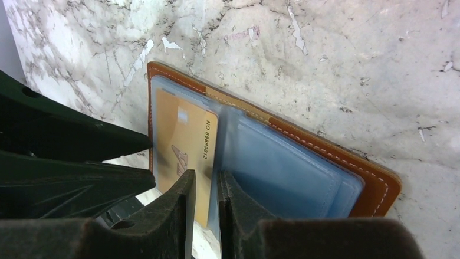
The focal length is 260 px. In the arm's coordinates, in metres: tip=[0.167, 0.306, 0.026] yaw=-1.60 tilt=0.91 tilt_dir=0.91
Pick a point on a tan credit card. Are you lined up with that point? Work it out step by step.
Tan credit card: at (186, 123)
Going straight down, the gripper lands at: (212, 172)
Offset right in the image: about -0.021 m
Offset up in the image: about 0.026 m
Image right, in the arm's axes = (cos(yaw), sin(yaw)) = (cos(-1.60), sin(-1.60)) = (-0.029, -1.000)
Image up, in the arm's axes = (-sin(yaw), cos(yaw)) = (1.000, -0.029)
Move = offset right * image right + offset up * image up = -0.021 * (-0.029, -1.000) + 0.026 * (1.000, -0.029) = (0.027, 0.020) m
Goal = tip + move = (0.167, 0.306) + (0.027, 0.020) = (0.194, 0.326) m
Length of the move = sqrt(0.027^2 + 0.020^2) = 0.034 m
Lined up (within 0.02 m)? 0.034 >= 0.02, so no
